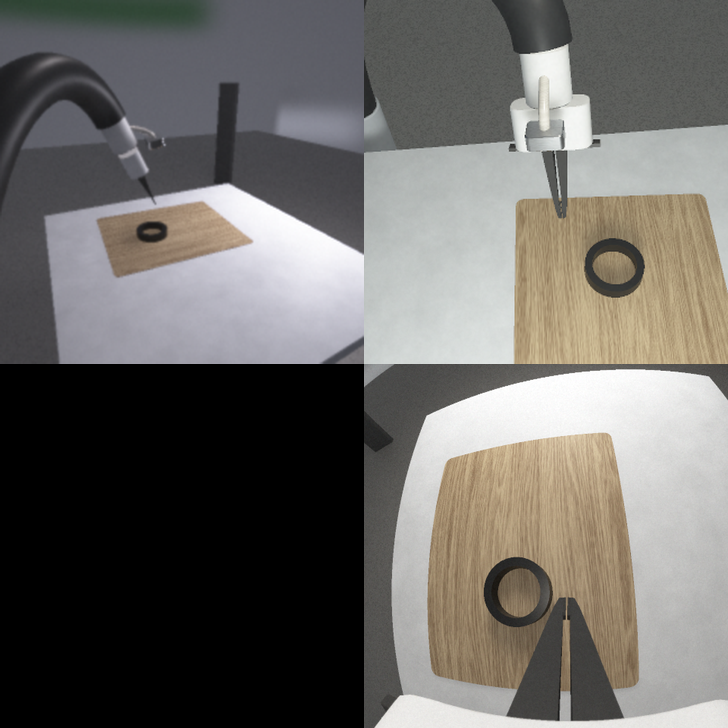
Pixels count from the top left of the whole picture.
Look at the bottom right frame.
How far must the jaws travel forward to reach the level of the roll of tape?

0.141 m in the pointing direction.

